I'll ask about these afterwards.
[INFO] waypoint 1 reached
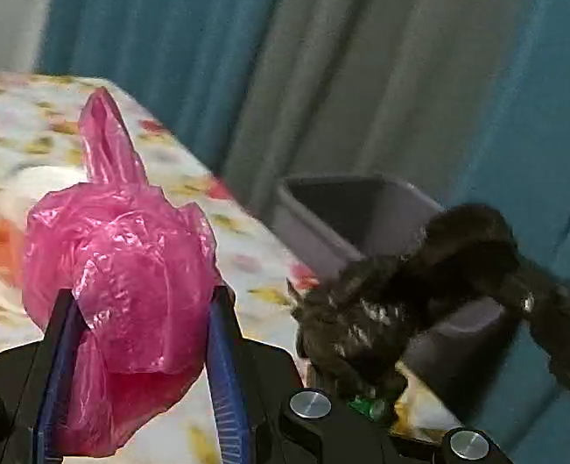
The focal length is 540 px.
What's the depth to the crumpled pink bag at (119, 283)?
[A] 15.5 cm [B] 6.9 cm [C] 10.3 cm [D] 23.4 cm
C
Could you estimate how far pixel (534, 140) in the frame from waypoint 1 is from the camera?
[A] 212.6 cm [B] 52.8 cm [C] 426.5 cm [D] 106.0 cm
B
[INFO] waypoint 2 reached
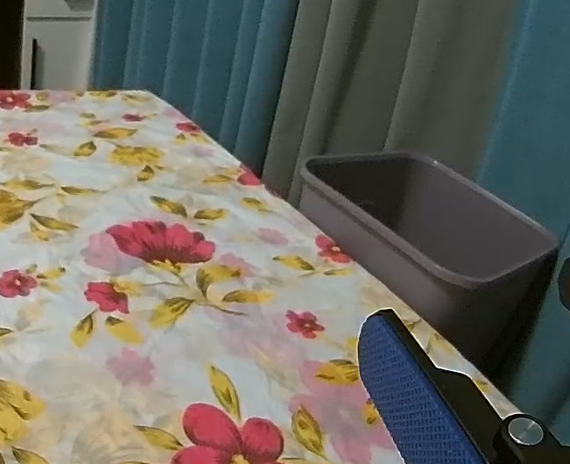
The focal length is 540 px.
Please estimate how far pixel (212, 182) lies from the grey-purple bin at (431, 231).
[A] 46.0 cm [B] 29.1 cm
B
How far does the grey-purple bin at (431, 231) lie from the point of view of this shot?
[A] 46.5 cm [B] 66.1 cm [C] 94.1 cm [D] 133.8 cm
B
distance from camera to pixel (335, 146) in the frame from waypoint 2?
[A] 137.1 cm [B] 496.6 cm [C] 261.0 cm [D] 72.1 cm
D
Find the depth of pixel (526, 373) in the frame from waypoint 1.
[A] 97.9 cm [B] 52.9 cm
B
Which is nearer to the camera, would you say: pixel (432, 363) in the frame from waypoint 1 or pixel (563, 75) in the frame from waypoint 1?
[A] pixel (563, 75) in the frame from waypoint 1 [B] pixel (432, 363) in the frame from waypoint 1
B
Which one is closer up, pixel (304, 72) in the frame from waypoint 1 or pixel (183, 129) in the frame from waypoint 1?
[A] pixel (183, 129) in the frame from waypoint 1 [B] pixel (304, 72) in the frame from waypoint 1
B
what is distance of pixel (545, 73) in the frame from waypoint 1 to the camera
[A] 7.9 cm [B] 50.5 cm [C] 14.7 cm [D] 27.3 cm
B
